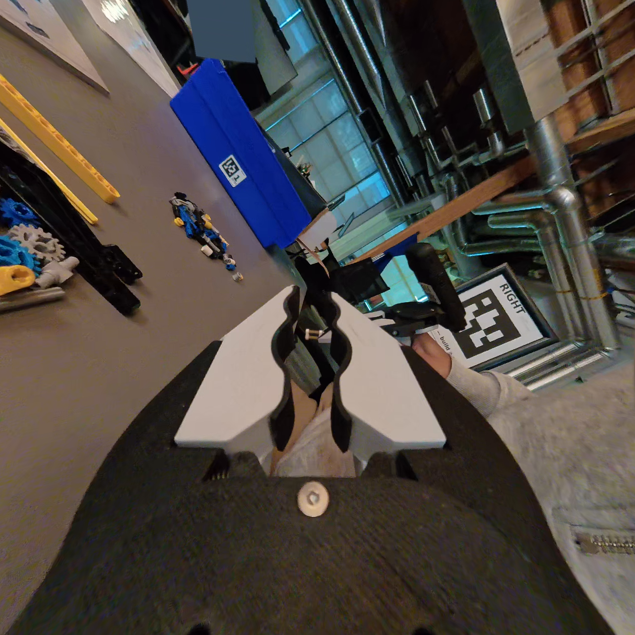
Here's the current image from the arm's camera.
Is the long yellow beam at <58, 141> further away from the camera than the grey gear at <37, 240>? Yes.
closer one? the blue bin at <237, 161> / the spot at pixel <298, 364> The spot at pixel <298, 364>, I think.
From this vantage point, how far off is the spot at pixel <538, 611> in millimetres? 38mm or so.
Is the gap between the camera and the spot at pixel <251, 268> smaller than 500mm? Yes.
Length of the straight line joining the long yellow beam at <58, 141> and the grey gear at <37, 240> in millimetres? I get 82mm.
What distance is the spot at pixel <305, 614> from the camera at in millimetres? Roughly 38mm from the viewpoint.
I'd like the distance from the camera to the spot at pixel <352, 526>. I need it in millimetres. Its depth is about 47mm.
